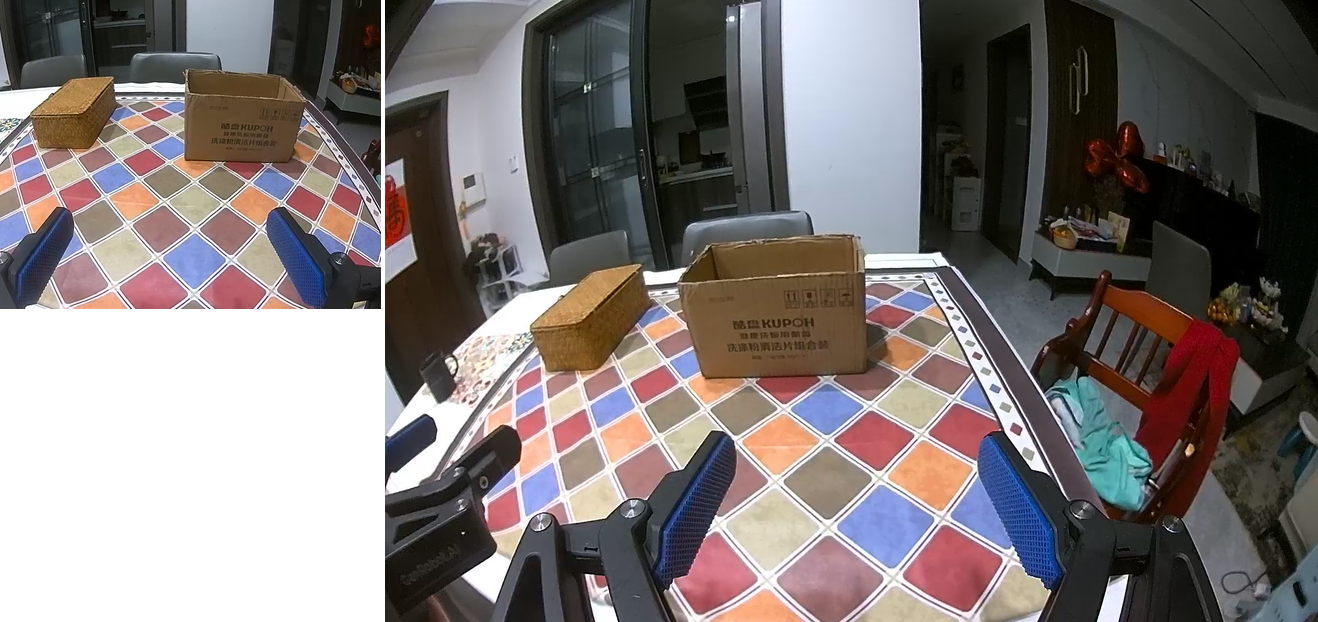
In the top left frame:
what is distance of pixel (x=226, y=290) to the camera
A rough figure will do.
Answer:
27 centimetres
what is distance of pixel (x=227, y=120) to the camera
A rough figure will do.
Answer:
43 centimetres
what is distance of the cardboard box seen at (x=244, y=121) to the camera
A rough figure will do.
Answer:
43 centimetres
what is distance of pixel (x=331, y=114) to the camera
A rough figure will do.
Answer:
240 centimetres
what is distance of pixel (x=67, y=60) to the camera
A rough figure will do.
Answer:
92 centimetres
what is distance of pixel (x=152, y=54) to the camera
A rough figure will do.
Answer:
88 centimetres
